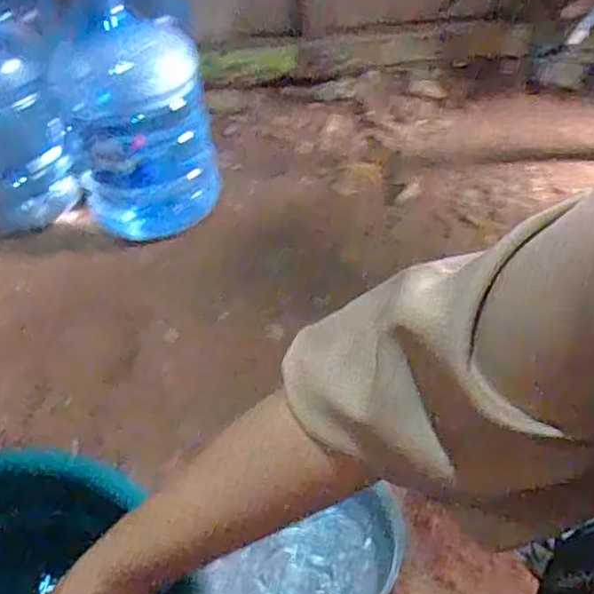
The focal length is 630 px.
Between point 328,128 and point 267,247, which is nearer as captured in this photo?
point 267,247

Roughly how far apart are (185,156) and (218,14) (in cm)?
58.5

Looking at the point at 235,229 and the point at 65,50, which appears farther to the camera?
the point at 235,229

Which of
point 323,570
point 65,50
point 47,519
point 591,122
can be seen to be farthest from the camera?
point 591,122

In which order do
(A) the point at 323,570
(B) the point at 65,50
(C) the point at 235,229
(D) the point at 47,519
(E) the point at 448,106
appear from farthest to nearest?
1. (E) the point at 448,106
2. (C) the point at 235,229
3. (B) the point at 65,50
4. (A) the point at 323,570
5. (D) the point at 47,519

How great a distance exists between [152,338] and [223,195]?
1.180 ft

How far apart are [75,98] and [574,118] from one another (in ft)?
3.77

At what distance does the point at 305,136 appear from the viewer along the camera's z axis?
5.169ft

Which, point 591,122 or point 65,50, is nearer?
point 65,50

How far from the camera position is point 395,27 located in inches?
63.15

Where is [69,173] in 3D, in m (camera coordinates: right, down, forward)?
(-0.477, -0.260, 1.325)

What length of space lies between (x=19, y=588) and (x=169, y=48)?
35.10 inches

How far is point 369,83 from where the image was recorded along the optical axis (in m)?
1.68

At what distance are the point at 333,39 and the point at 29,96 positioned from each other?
0.82 metres

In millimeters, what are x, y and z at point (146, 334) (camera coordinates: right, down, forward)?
(-274, 67, 1156)

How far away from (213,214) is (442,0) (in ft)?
2.51

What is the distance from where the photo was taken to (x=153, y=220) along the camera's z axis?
1299mm

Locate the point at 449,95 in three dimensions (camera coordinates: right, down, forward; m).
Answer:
(0.411, -0.543, 1.691)

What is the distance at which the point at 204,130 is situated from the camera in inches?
50.48

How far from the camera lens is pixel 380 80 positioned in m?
1.68

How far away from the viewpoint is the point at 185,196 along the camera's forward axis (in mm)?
1284

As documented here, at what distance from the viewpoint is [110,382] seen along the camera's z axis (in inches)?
43.79

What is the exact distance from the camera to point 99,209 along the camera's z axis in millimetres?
1285
